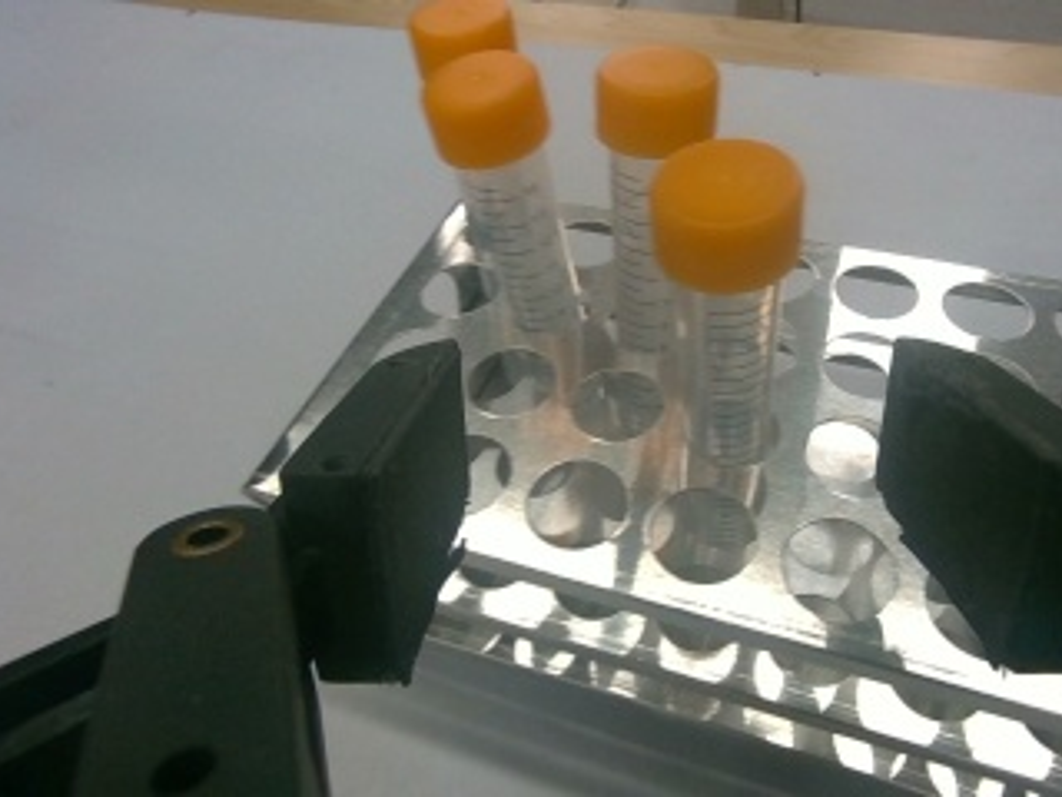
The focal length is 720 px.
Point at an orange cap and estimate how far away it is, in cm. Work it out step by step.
Location: (728, 187)
Opposite edges: (726, 141), (726, 290)
Apparent size = 290 − 141 = 149 px
Physical size ≈ 2.0 cm
Depth = focal length × physical size ÷ apparent size = 720 × 2.0 ÷ 149 = 9.7 cm
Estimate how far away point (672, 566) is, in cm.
12.2
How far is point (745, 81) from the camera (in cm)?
37.1
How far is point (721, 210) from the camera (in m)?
0.09
